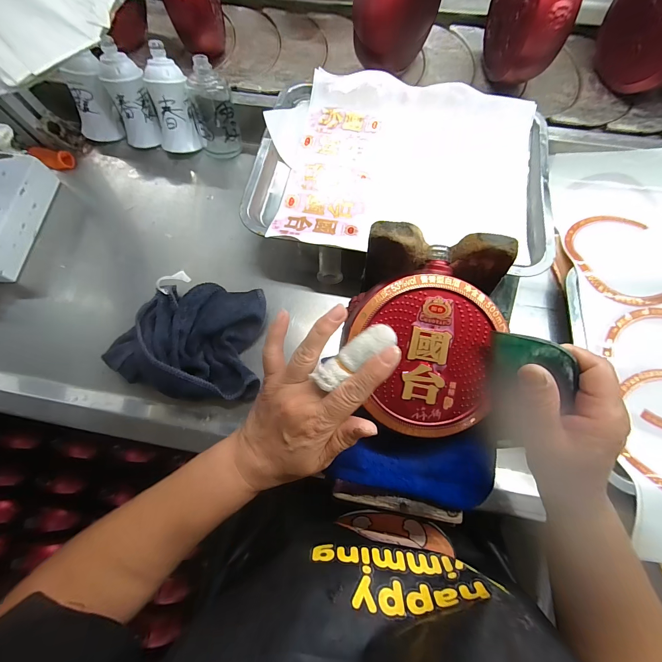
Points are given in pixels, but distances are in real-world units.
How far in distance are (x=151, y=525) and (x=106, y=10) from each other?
50.7 cm

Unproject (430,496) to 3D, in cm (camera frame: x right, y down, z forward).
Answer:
(8.8, 14.6, 27.4)

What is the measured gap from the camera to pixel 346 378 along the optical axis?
230 mm

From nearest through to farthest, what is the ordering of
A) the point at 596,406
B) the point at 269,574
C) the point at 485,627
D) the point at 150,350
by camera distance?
the point at 485,627 < the point at 596,406 < the point at 269,574 < the point at 150,350

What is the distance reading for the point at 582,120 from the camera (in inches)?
17.25

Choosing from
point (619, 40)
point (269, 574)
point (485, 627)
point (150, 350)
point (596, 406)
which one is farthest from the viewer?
point (619, 40)

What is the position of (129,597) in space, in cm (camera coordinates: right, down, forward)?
(-15.4, 20.4, 23.8)

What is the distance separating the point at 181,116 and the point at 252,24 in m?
0.225

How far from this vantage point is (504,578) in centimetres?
34.6

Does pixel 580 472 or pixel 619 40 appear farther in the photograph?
pixel 619 40

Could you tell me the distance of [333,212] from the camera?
1.210ft

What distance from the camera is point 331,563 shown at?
0.236m

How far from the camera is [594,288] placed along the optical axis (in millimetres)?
372

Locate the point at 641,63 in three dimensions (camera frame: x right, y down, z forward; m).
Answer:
(0.405, -0.349, 0.405)

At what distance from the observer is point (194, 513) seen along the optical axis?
24.0cm

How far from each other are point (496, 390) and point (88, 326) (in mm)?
605

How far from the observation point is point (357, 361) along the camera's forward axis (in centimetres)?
22.9

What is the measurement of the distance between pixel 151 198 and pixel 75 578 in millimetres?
453

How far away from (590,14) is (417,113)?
12.00 inches

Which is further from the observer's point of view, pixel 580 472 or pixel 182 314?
pixel 182 314

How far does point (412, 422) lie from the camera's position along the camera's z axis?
0.250m

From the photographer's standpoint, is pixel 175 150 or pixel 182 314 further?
pixel 175 150

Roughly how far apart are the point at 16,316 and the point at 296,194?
1.463 feet
